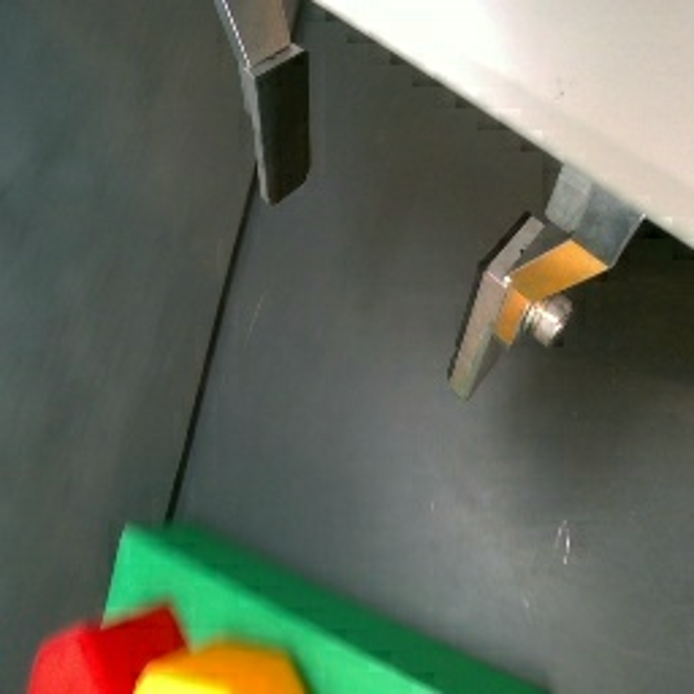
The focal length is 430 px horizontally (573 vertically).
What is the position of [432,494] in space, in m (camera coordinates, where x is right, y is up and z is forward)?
(0.050, -0.058, 0.228)

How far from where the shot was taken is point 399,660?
0.606 feet

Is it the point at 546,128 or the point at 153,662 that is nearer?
the point at 546,128

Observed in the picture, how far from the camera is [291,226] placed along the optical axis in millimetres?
294

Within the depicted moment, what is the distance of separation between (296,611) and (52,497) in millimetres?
168

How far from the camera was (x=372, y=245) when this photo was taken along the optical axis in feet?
0.88

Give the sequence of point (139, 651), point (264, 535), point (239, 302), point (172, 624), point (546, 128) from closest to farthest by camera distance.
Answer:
1. point (546, 128)
2. point (139, 651)
3. point (172, 624)
4. point (264, 535)
5. point (239, 302)

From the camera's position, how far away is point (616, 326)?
207 millimetres

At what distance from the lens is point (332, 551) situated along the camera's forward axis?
0.24 meters

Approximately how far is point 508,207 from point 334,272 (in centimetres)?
10.7

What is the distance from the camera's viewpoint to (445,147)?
0.26m

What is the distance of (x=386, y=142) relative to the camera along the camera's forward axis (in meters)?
0.28

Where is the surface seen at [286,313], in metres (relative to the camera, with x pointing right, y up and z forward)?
(-0.035, 0.019, 0.284)

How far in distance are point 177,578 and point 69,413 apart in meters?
0.11

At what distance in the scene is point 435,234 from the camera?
0.25 m

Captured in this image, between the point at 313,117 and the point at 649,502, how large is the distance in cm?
26.4

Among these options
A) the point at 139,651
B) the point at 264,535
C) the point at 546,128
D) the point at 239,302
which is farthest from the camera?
the point at 239,302

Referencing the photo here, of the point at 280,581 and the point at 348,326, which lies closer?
the point at 280,581

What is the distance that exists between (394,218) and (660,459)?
0.546 feet

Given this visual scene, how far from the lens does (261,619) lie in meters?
0.20

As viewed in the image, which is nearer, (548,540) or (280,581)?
(548,540)

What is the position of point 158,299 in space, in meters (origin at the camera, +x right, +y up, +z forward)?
(-0.120, 0.025, 0.282)

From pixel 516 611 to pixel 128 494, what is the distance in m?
0.24
